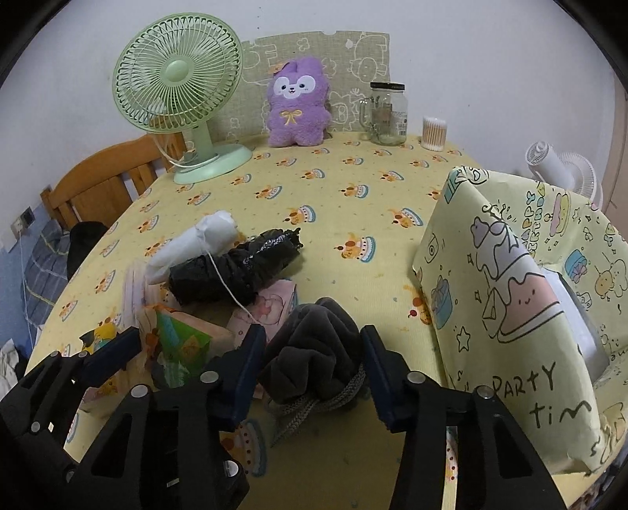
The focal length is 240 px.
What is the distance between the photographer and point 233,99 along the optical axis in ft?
1.552

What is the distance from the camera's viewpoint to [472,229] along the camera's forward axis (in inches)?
3.70

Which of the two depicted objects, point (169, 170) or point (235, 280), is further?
point (169, 170)

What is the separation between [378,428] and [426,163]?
0.409m

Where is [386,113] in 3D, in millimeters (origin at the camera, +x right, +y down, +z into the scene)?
(149, -314, 393)

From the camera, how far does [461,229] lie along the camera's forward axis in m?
0.105

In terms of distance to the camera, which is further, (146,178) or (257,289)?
(146,178)

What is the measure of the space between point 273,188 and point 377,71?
42.0 centimetres

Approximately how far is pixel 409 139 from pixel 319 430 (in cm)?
59.1

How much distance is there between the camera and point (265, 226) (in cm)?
25.8

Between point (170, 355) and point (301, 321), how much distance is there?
81 mm

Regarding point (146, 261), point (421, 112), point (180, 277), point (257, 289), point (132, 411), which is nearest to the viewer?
point (132, 411)

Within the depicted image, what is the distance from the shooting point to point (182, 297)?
0.519 ft

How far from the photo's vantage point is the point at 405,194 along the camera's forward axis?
0.287 meters

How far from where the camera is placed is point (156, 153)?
1.754ft

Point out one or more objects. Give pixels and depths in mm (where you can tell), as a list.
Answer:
- cartoon-printed box [522,314]
- dark grey drawstring pouch [314,353]: 101 mm

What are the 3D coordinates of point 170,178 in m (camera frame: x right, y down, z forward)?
(-0.306, -0.198, 0.432)

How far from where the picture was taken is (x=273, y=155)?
438 millimetres
